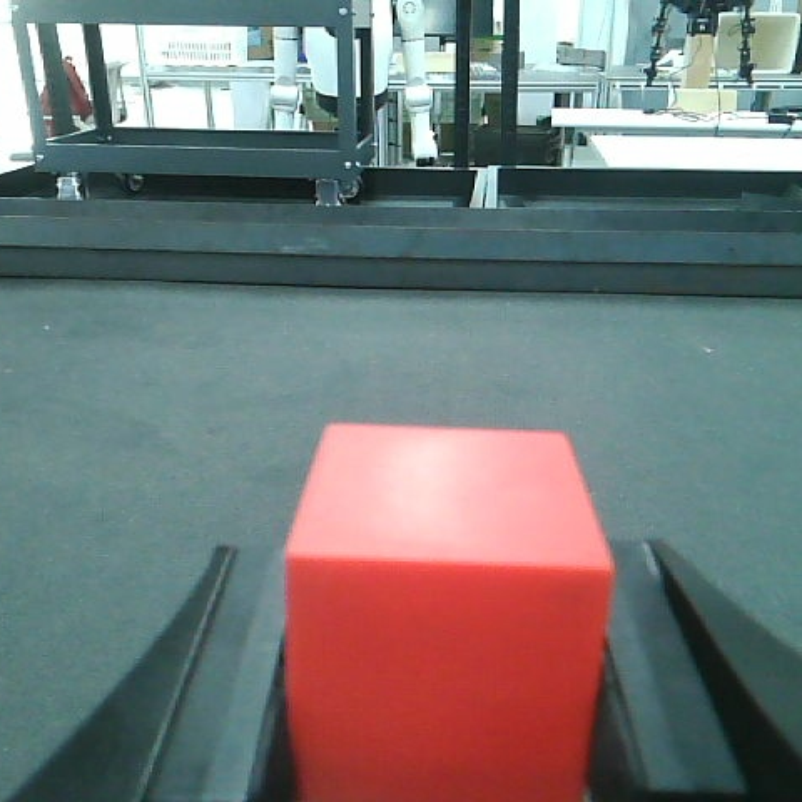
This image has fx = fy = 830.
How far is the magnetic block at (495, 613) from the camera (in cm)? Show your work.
True size ~ 3.2 cm
Edge pixels: (288, 613), (607, 613)
Size in the image = 607 - 288 = 319 px
Distance = focal length * true size / size in the image = 830 * 3.2 / 319 = 8.3 cm
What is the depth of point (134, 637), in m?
0.450
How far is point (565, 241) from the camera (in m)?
0.957
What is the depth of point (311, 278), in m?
0.997
